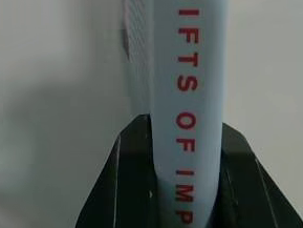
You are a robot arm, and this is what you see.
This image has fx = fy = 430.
Pixel (x=163, y=71) lies at roughly 68 millimetres from the camera.
As for pixel (x=61, y=97) and pixel (x=213, y=4), the farther away is pixel (x=61, y=97).
The range from the camera to pixel (x=209, y=35) is 66 millimetres.
The range from the camera to pixel (x=169, y=161) is 73 millimetres.
The distance from the camera to pixel (x=236, y=212) is 70 millimetres.
Pixel (x=26, y=28) lies at roughly 274 millimetres from the camera.
